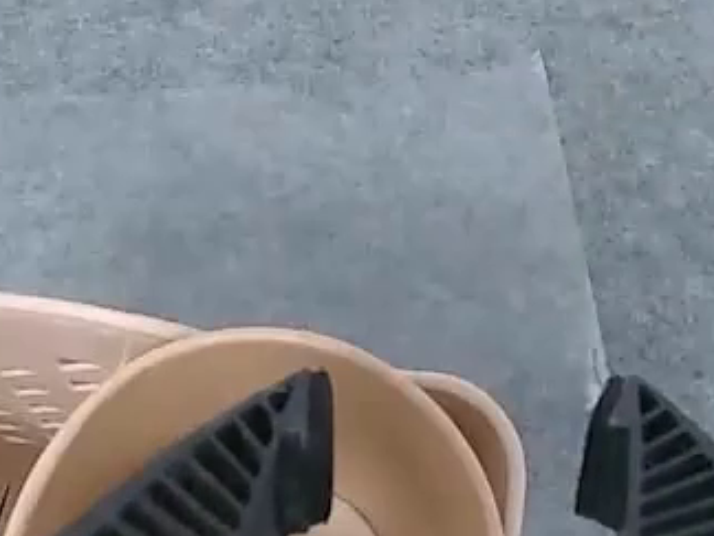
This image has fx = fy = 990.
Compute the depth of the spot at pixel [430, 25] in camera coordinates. It's 404 mm away.
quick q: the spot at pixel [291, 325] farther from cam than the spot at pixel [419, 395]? yes
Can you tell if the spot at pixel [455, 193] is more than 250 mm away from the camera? yes
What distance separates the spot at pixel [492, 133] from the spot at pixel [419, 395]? Around 241 mm, point to point.
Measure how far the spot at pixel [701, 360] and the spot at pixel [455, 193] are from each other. I'd say 109 mm.
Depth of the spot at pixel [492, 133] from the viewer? The camera is 386 mm from the spot at pixel [492, 133].
